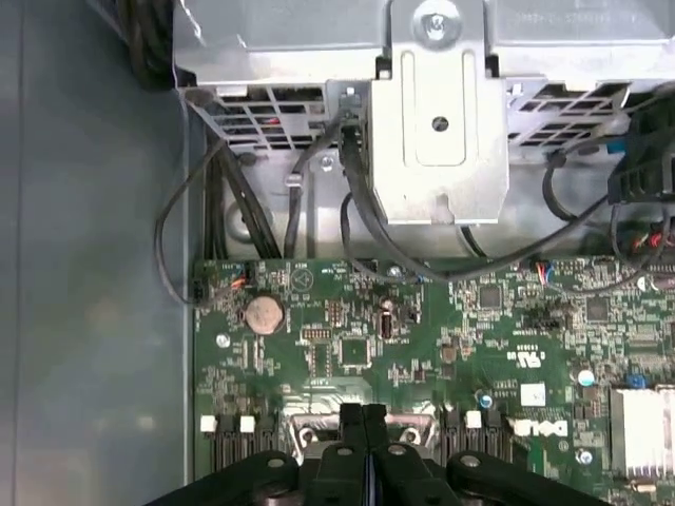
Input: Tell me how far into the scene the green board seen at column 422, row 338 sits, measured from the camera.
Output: Looks like 22.7 cm.
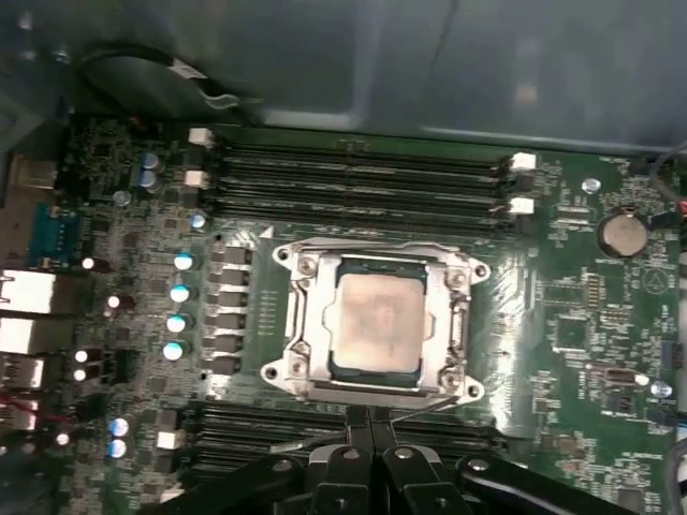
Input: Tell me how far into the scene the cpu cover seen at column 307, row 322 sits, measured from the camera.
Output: Looks like 19.5 cm.
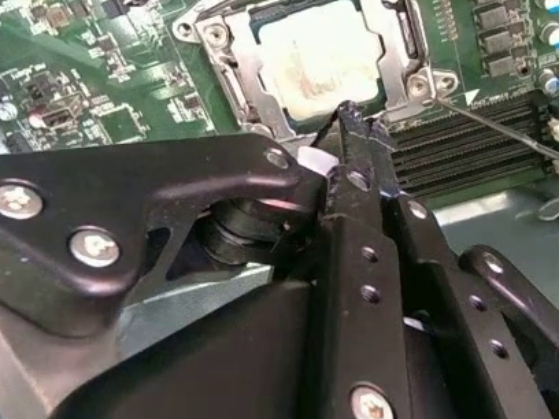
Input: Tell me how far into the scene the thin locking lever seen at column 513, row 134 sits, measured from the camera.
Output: Looks like 22.8 cm.
